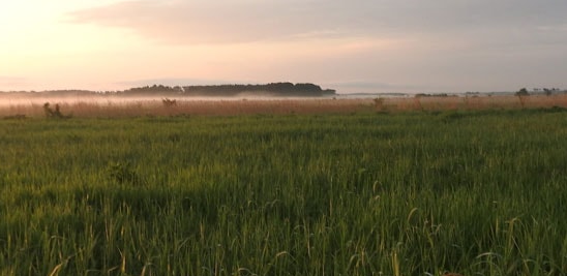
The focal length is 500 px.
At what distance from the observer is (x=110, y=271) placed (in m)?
2.86

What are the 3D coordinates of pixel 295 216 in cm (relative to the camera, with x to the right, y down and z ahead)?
(10, 66, 417)

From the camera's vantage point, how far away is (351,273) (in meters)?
2.96

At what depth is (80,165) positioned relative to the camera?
6781 millimetres

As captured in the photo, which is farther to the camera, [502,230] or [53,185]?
[53,185]

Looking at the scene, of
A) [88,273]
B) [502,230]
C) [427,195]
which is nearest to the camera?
[88,273]

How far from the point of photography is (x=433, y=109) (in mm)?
29343

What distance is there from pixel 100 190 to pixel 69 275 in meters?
2.04

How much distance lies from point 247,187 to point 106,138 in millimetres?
7273

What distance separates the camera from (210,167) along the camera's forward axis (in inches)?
242

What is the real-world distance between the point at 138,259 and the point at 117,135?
9.01 m

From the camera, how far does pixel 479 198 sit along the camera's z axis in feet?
15.0

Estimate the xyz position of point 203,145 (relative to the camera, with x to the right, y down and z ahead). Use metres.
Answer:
(-1.54, 0.14, 9.41)

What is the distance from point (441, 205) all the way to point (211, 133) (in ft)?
26.4

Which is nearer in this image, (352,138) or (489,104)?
(352,138)

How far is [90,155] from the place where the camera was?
26.3ft

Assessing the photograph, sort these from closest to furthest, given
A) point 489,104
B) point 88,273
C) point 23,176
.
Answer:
point 88,273
point 23,176
point 489,104

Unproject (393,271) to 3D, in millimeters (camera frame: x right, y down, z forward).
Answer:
(616, 750, 2846)

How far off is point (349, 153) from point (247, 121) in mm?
8911

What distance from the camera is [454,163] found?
6.83 meters

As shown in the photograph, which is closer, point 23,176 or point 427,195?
point 427,195

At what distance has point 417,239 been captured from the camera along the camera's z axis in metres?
3.51

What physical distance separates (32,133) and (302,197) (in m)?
10.3
